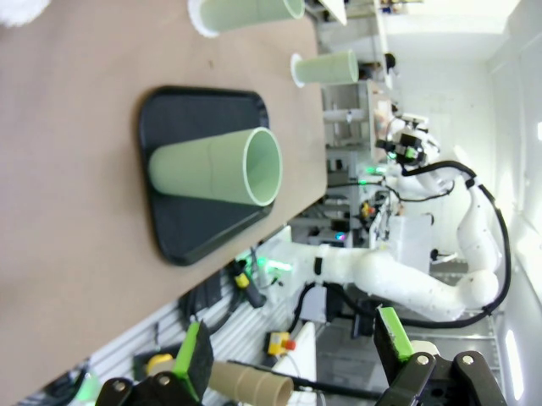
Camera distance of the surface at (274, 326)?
1.081 meters or so.

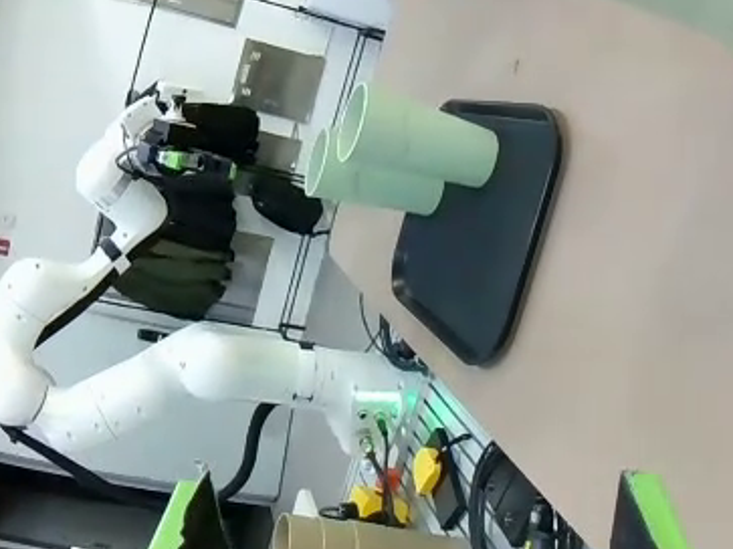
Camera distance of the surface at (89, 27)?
4.151 meters or so.

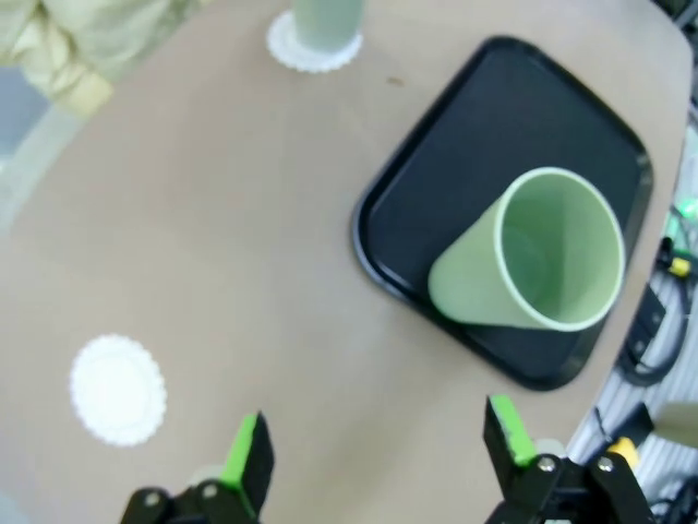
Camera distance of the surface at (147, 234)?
0.324 meters or so.

